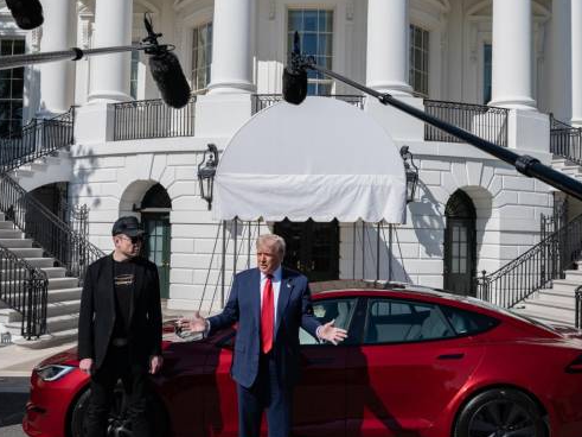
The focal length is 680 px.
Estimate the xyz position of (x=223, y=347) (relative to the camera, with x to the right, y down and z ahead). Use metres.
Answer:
(-0.54, 1.03, 5.55)

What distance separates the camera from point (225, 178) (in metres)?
12.2

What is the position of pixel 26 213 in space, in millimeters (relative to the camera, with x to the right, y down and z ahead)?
(-6331, -137, 16636)

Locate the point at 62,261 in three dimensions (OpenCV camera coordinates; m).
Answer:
(-5.20, 0.98, 15.81)

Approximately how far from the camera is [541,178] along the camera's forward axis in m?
2.41

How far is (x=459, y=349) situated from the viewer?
5.48m

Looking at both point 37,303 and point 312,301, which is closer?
point 312,301

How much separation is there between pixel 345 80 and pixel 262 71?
14.7m

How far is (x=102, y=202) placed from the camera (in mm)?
17008

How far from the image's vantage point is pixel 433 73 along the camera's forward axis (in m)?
20.6

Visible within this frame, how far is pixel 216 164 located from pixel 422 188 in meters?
4.73

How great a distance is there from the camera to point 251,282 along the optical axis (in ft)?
16.6

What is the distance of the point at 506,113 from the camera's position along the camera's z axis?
1655cm

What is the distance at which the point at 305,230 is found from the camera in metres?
16.4

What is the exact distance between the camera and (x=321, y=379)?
5.39 meters

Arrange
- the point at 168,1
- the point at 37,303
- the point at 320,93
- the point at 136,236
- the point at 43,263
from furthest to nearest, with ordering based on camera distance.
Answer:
the point at 168,1 → the point at 320,93 → the point at 43,263 → the point at 37,303 → the point at 136,236

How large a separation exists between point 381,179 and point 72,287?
6912 millimetres

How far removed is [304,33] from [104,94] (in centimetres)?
579

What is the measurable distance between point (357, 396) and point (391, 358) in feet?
1.31

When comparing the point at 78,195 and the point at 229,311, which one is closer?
the point at 229,311

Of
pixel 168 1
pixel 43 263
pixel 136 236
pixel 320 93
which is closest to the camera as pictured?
pixel 136 236

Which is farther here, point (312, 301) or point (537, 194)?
point (537, 194)

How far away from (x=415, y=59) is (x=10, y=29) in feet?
43.0
